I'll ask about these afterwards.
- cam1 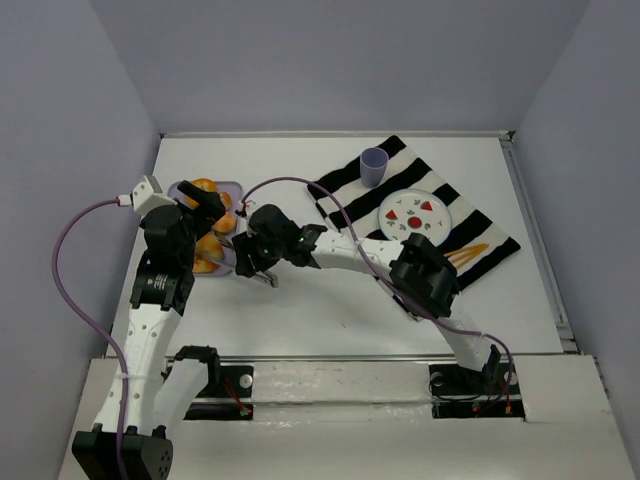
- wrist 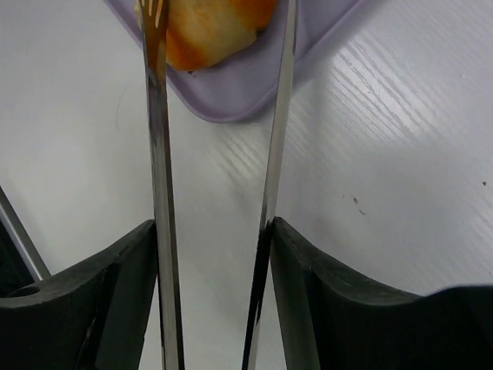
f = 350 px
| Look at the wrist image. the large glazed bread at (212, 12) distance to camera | 0.168 m |
